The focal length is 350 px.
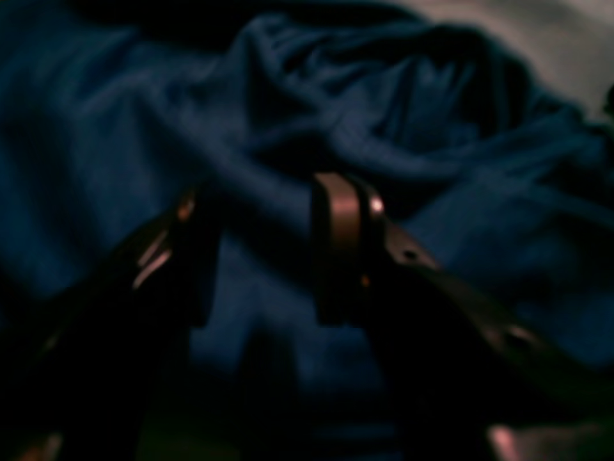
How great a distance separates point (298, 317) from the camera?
0.149 metres

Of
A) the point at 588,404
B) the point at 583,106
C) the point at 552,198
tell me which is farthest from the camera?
the point at 583,106

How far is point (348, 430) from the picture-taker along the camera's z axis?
144 mm

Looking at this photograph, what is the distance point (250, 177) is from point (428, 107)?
106 mm

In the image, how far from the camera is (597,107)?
0.242 metres

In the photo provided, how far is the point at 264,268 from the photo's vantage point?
0.154 m

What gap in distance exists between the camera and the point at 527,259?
0.168 m

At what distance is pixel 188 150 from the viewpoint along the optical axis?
0.158 metres

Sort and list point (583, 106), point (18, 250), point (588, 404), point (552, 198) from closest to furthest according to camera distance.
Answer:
1. point (588, 404)
2. point (18, 250)
3. point (552, 198)
4. point (583, 106)

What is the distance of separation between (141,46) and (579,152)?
235mm

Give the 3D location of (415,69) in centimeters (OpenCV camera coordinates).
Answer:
(5.9, -8.8, 19.6)

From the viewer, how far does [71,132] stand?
0.485 feet

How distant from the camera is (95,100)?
0.518ft

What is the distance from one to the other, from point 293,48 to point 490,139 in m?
0.115

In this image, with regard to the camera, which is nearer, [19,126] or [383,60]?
[19,126]

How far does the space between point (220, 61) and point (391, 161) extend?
0.347ft

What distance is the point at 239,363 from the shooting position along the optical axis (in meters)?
0.144

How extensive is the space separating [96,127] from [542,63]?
278 millimetres

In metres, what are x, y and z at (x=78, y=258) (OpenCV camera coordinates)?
(-0.094, 0.011, 0.135)

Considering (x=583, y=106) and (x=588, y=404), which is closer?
(x=588, y=404)

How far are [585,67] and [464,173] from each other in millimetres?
164

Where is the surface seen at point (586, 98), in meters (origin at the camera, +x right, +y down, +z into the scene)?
(0.183, -0.087, 0.243)
